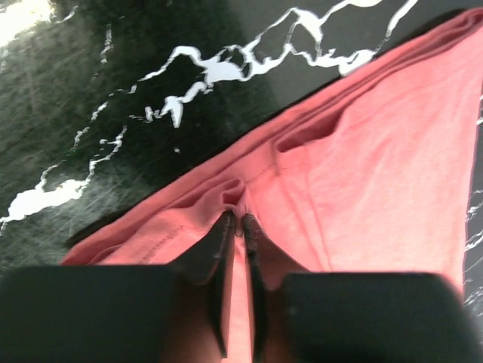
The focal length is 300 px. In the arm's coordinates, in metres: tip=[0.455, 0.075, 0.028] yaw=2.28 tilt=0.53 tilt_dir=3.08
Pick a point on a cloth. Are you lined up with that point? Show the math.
Cloth: at (355, 179)
Spot straight below the gripper: (234, 215)
Offset right in the picture ≈ 0.083 m
Offset up in the picture ≈ 0.004 m
Picture right, in the arm's axes = (cos(yaw), sin(yaw)) = (cos(2.28), sin(2.28)) = (-0.651, 0.759)
Picture up, in the arm's axes = (-sin(yaw), cos(yaw)) = (-0.759, -0.651)
Move = offset right × picture right + offset up × picture up = 0.083 × (-0.651, 0.759) + 0.004 × (-0.759, -0.651) = (-0.057, 0.060) m
Target = tip + move = (0.455, 0.075) + (-0.057, 0.060) = (0.398, 0.135) m
Length of the move = √((-0.057)² + 0.060²) = 0.083 m
Lined up (within 0.02 m)? 0.083 ≥ 0.02, so no
